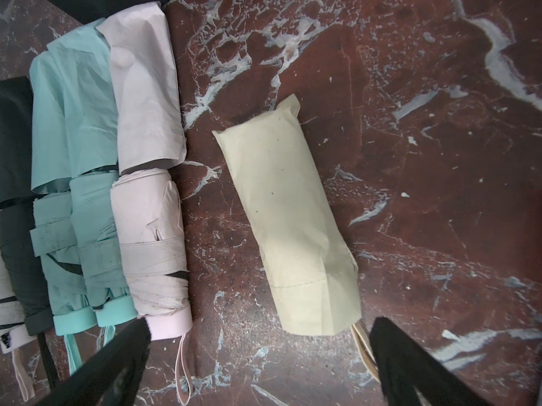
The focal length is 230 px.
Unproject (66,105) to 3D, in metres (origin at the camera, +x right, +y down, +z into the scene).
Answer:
(-0.242, -0.108, 0.255)

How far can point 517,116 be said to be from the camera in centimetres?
17.0

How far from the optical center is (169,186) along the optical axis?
22.3 centimetres

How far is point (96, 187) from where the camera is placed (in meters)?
0.239

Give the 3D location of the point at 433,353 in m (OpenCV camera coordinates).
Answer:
(0.122, 0.106, 0.181)

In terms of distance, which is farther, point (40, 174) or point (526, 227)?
point (40, 174)

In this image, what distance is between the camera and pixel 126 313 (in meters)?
0.229

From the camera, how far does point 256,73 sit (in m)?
0.225

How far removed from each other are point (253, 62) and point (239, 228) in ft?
0.510

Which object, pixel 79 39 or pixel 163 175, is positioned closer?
pixel 163 175

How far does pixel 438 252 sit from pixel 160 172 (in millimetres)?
249

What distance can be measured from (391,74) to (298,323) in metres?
0.199

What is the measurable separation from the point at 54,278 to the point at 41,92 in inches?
8.78

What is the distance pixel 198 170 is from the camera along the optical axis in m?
0.241

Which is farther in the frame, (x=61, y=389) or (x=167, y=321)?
(x=167, y=321)

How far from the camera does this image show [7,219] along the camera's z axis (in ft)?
0.910

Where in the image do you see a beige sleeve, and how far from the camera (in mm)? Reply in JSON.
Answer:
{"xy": [291, 229], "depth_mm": 167}

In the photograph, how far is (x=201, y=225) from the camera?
23.9 cm
